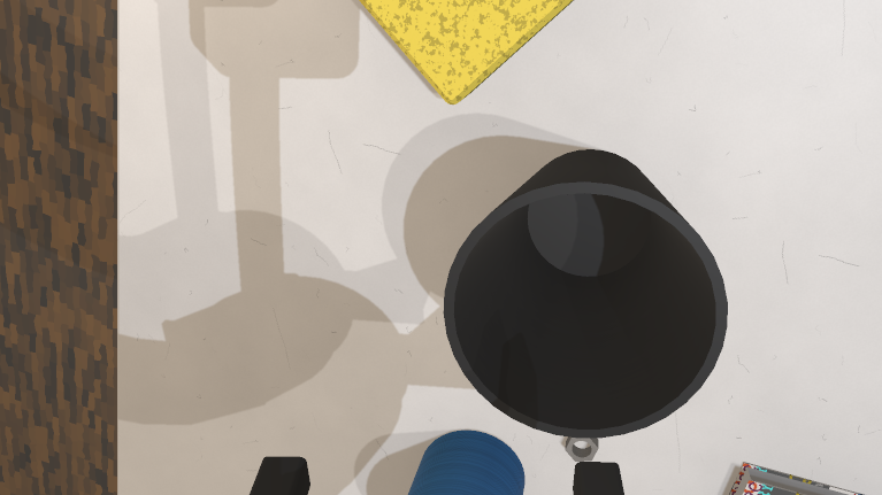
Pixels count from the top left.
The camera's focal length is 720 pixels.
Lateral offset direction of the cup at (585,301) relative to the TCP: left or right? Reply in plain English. I'm going with right.
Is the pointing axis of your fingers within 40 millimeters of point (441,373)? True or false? false
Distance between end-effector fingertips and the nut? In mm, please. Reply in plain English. I'd put it at 174 millimeters.
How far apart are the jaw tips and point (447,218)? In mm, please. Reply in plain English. Point (447,218) is 150 millimeters away.
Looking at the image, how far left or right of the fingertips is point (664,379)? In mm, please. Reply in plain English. Approximately 62 millimeters right.
